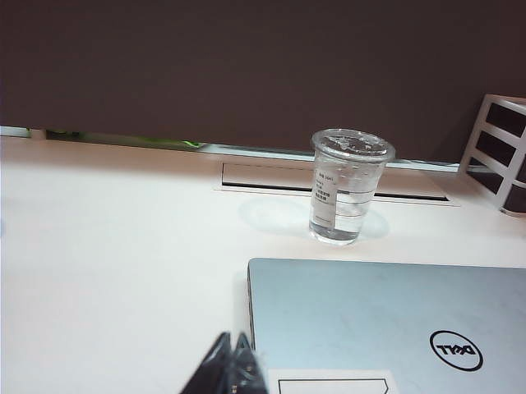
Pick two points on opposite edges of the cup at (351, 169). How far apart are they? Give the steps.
Physical size ≈ 13.6 cm
Opposite edges: (350, 242), (353, 130)
Apparent size = √((353 - 350)² + (242 - 130)²) = 112 px
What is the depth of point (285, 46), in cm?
59.9
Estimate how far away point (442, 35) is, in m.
0.605
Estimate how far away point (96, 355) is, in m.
0.278
